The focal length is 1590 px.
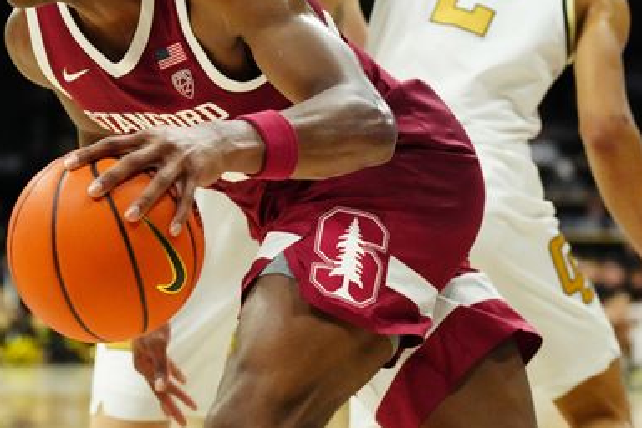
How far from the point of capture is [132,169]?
91.1 inches

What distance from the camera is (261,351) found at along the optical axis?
2.66m

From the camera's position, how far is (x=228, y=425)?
259 cm

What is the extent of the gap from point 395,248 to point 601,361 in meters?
1.10

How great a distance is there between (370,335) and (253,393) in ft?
0.85

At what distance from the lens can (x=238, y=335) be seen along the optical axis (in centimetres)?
272

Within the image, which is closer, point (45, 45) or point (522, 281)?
point (45, 45)

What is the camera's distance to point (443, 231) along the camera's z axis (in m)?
2.92

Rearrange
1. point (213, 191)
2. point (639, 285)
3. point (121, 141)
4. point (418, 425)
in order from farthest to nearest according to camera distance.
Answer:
point (639, 285) → point (213, 191) → point (418, 425) → point (121, 141)

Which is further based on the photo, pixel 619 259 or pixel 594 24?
pixel 619 259

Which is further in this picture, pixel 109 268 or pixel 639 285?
pixel 639 285

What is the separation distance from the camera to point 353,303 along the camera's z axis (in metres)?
2.70

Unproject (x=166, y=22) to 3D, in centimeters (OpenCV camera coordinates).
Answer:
(-27, -34, 279)

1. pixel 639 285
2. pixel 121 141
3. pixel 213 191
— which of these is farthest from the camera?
pixel 639 285

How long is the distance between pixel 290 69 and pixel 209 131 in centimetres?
29

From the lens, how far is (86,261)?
2650 mm

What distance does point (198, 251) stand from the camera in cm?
277

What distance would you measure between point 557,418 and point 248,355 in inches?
291

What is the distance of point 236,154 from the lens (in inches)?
94.6

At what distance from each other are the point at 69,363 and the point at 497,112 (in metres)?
13.1

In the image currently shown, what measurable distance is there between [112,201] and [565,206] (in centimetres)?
1472

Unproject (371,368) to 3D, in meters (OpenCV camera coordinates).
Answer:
(0.09, 0.27, 2.78)

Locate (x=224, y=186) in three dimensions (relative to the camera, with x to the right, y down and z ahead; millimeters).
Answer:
(-181, -52, 3005)
